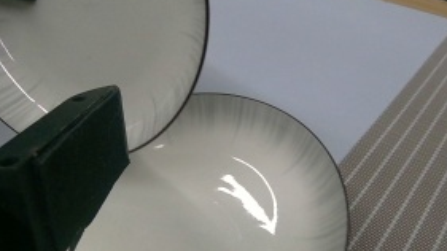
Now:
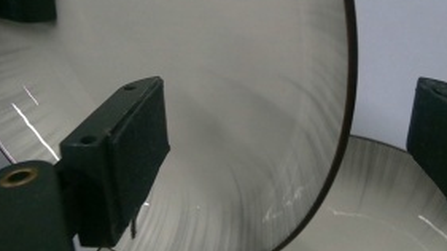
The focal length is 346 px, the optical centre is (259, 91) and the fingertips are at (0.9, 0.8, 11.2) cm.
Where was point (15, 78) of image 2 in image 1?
out of view
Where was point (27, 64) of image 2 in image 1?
[5, 34]
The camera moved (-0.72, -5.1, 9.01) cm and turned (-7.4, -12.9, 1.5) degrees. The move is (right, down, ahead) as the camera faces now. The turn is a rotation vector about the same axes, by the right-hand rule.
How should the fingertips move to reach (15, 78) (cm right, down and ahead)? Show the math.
In image 1: out of view, so can't triangulate
Depth ≈ 15.7 cm
Right of the camera = (x - centre x) * depth / focal length = (15 - 259) * 15.7 / 346 = -11.1 cm
Down from the camera = (y - centre y) * depth / focal length = (78 - 91) * 15.7 / 346 = -0.6 cm
Offset = (right, down, depth) - fingertips = (-11.1, -0.6, 15.7) - (0.9, 0.8, 11.2) = (-12.0, -1.4, 4.5) cm
Is that point where the fingertips would close? no
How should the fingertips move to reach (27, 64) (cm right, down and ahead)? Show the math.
In image 1: (5, 34)
Lens distortion: small
Without the rotation = (5, 34) rotated by (7.4, 12.9, -1.5) degrees = (103, 2)
Shift in x = 103 - 27 = 76 px
Pixels from centre = 103 - 259 = -156 px
Depth = (focal length * move right - pixels from centre * move ahead) / shift = (346 * (-0.72) - (-156) * 9.01) / 76 = (-249.12 - (-1405.56)) / 76 = 1156.44 / 76 = 15.2 cm
Right of the camera = (x - centre x) * depth / focal length = (27 - 259) * 15.2 / 346 = -10.2 cm
Down from the camera = (y - centre y) * depth / focal length = (64 - 91) * 15.2 / 346 = -1.2 cm
Offset = (right, down, depth) - fingertips = (-10.2, -1.2, 15.2) - (0.9, 0.8, 11.2) = (-11.1, -2.0, 4.0) cm
Is that point where the fingertips would close? no
